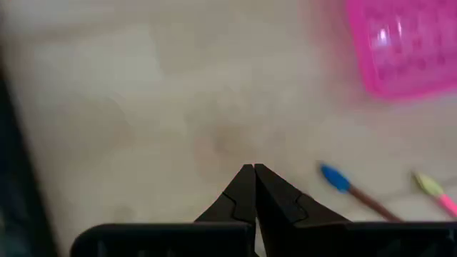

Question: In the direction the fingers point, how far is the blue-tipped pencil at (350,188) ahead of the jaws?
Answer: Around 7.6 centimetres

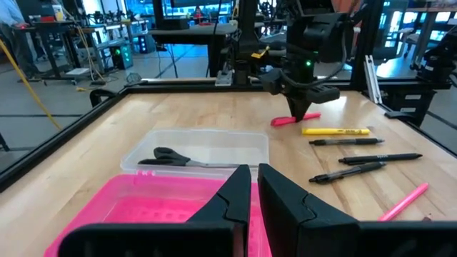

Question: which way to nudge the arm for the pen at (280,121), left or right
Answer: Right

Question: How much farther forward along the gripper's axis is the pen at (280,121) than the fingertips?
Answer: Around 39.3 centimetres

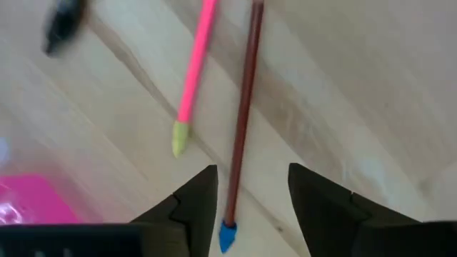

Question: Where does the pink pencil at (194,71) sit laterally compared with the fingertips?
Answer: Left 3.4 centimetres

